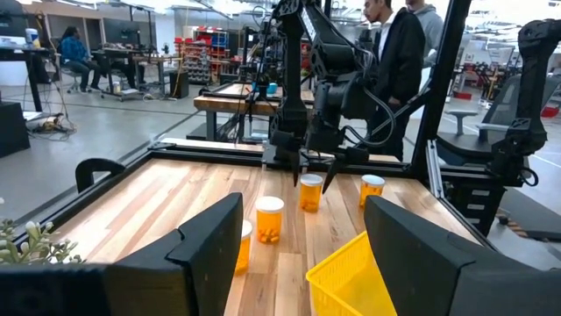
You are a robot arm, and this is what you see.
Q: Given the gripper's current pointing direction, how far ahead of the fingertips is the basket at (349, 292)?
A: 19.3cm
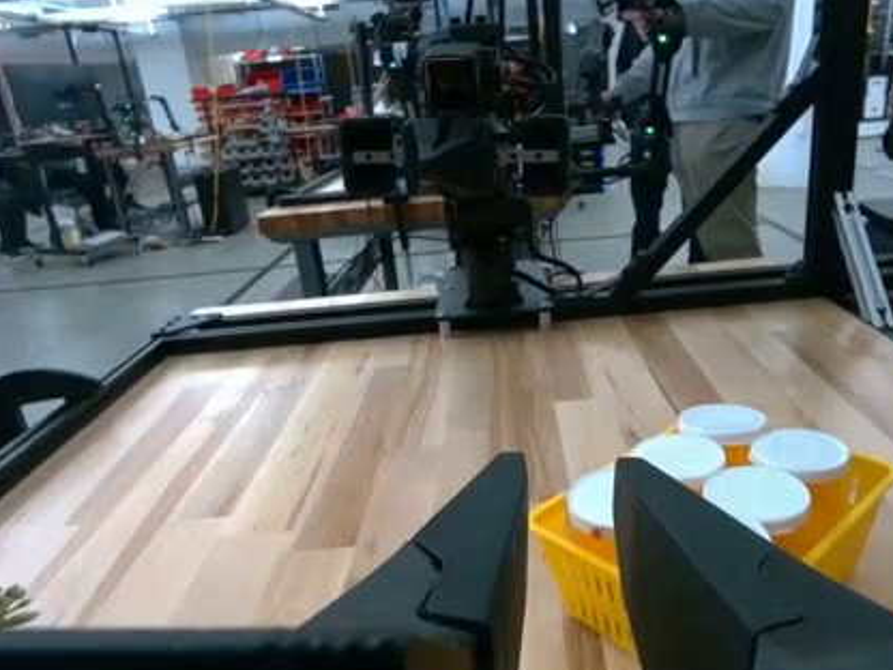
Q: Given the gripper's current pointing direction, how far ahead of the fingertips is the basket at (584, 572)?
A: 16.6cm
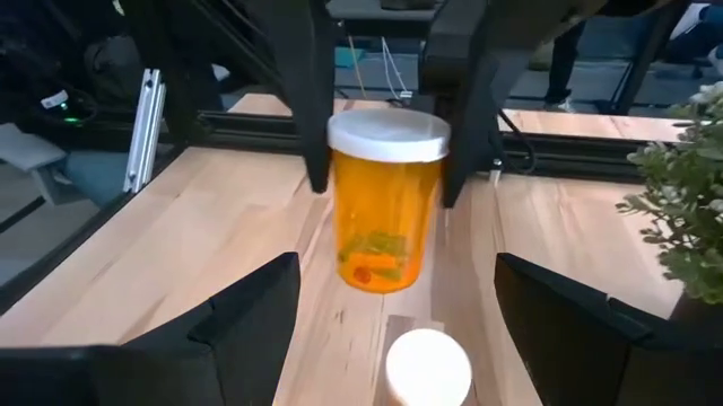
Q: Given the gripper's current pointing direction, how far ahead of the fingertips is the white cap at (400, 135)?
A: 2.9cm
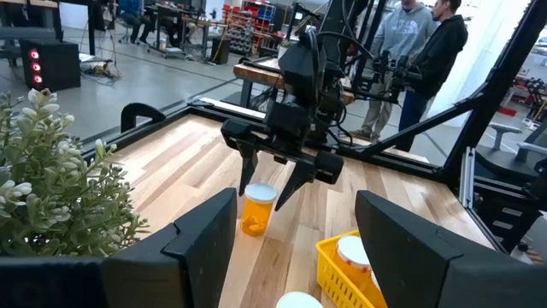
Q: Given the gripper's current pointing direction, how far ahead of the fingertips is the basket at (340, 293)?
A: 13.9cm
